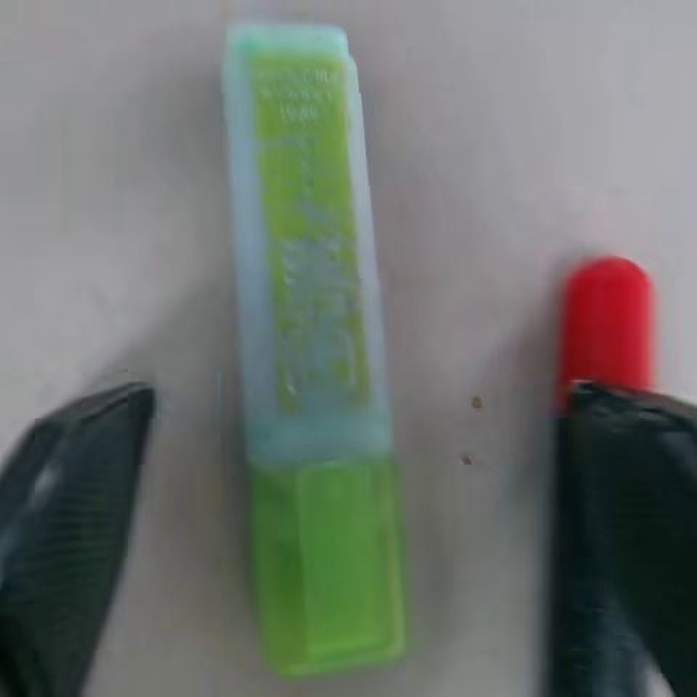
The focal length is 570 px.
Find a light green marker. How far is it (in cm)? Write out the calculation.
Pixel: (314, 349)
Edge pixels: (240, 351), (382, 341)
Apparent size = √((382 − 240)² + (351 − 341)²) = 142 px
Real size ≈ 2.4 cm
Depth = focal length × real size / apparent size = 570 × 2.4 / 142 = 9.6 cm
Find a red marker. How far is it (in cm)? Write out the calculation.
Pixel: (604, 311)
Edge pixels: (559, 331), (654, 331)
Apparent size = 654 − 559 = 95 px
Real size ≈ 1.9 cm
Depth = focal length × real size / apparent size = 570 × 1.9 / 95 = 11.4 cm
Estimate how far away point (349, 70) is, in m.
0.10
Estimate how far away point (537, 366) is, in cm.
11.3
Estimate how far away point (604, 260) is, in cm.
11.8
